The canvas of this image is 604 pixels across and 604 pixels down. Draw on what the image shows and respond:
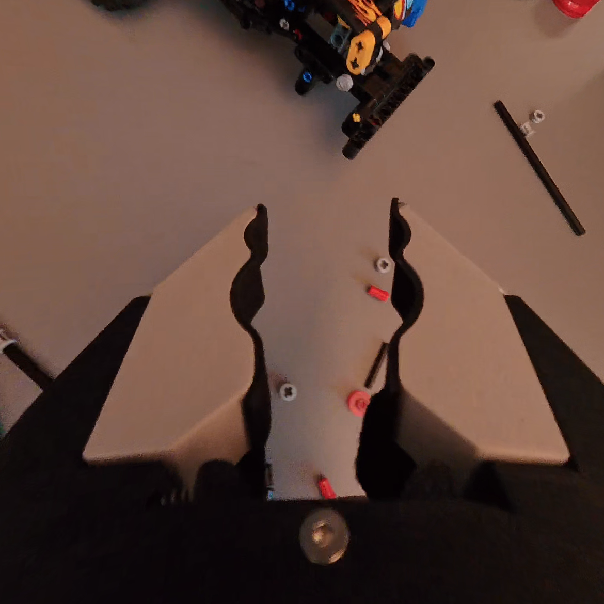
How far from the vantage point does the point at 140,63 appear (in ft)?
0.690

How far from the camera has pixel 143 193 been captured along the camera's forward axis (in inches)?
8.02

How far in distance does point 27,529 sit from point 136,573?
18mm

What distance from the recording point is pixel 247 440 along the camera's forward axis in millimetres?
78

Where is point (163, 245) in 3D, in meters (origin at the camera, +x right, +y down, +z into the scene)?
(-0.066, -0.029, 0.202)

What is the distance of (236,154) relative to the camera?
0.212m

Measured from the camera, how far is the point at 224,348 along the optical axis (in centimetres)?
8.2

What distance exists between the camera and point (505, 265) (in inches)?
8.87

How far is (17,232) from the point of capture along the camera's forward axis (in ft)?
0.637

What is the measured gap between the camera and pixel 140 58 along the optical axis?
0.691ft

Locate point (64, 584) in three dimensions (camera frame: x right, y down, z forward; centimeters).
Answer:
(-2.5, 3.0, 5.2)

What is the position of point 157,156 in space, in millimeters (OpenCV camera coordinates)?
(-72, -75, 207)

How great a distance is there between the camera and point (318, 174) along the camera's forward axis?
8.56 inches
